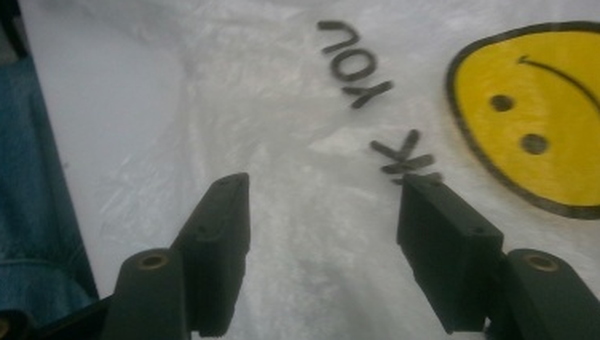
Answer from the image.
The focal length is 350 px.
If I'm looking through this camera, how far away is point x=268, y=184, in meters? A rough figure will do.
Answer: Roughly 0.17 m.
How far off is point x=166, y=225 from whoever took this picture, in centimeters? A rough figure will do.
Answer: Roughly 16 cm.
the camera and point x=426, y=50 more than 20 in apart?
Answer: No.
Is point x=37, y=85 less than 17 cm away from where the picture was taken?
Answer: No.
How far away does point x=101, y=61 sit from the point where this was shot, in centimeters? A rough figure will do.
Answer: Roughly 22 cm.
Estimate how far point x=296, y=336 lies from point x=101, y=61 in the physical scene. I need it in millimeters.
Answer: Roughly 203 mm.
